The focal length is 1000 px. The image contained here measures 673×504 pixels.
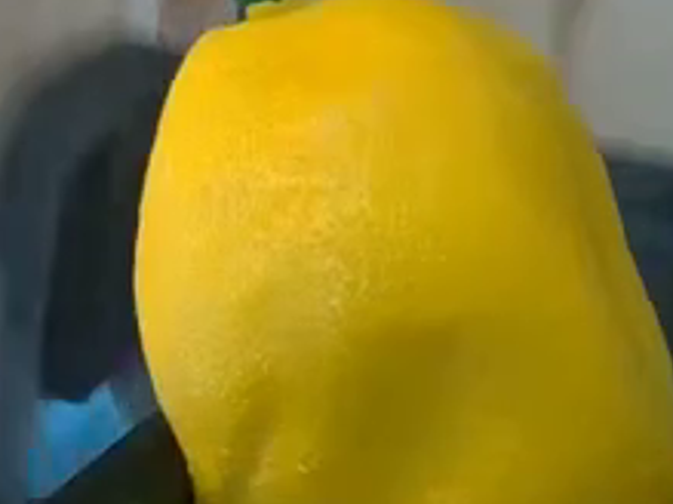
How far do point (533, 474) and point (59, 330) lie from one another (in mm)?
184

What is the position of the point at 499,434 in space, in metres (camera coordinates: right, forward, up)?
(0.013, 0.080, -0.015)

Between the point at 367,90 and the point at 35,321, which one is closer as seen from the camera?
the point at 367,90

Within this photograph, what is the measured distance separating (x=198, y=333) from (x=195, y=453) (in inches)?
0.41

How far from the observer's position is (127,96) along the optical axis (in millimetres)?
242

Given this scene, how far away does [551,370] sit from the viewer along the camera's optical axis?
0.081 metres

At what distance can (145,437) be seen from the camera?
0.089 meters

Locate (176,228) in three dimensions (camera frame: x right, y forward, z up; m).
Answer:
(-0.014, 0.087, 0.002)

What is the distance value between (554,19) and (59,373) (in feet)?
0.515

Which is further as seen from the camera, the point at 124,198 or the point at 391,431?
the point at 124,198

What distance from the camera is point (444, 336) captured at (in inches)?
3.14

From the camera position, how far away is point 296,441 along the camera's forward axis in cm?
8.1

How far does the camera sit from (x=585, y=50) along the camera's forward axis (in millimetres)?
268

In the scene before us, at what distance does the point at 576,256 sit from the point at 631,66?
20.3 cm

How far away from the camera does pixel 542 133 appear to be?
3.40 inches

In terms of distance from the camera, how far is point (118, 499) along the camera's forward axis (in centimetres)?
7.6

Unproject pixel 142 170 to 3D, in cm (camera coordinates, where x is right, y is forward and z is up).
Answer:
(-4.7, 24.4, 2.0)

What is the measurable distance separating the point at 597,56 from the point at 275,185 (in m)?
0.207

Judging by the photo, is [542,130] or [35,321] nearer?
[542,130]

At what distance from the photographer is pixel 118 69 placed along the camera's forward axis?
24.1 cm
